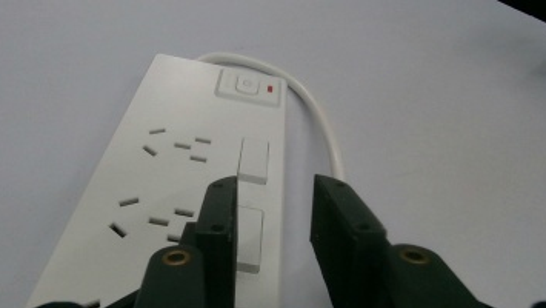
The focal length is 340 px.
the switch at x=254, y=157 width across = 1.3 cm
the switch at x=254, y=157 distance from lens = 16.5 cm
3D dist the switch at x=254, y=157 to the power strip at x=199, y=134 = 3.1 cm
